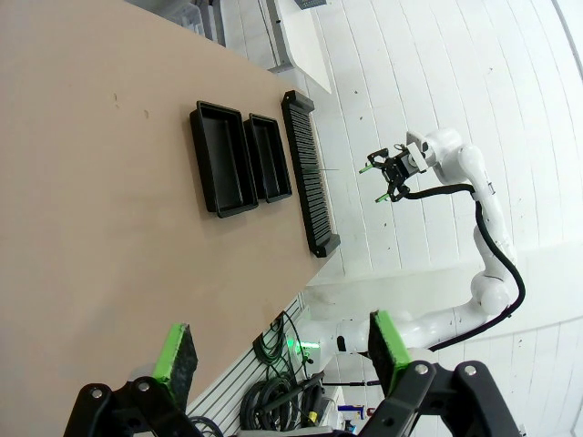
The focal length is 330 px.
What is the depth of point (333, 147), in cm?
206.1
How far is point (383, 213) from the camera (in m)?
2.021
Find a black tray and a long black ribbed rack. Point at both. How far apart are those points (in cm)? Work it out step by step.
Black tray: at (217, 125), depth ≈ 56.9 cm
Long black ribbed rack: at (296, 105), depth ≈ 90.1 cm
Offset in the image plane ≈ 21.8 cm
Depth offset = 90.1 - 56.9 = 33.2 cm
Straight-line distance = √(offset in the image plane² + depth offset²) = √(21.8² + 33.2²) = 39.7 cm
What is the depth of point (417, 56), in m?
1.726
